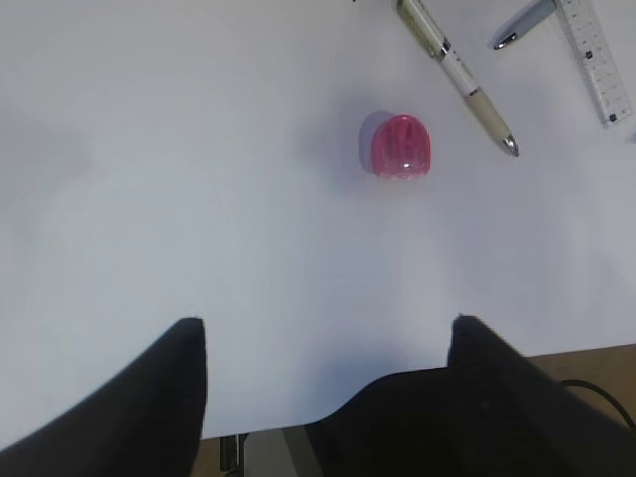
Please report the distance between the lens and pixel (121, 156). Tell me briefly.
Depth: 0.324 m.
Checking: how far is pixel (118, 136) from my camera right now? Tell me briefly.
0.323 m or so.
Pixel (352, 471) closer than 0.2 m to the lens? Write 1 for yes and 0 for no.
0
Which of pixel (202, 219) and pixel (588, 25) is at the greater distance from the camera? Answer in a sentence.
That would be pixel (588, 25).
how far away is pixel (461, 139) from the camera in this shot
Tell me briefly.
Estimated at 0.371 m.
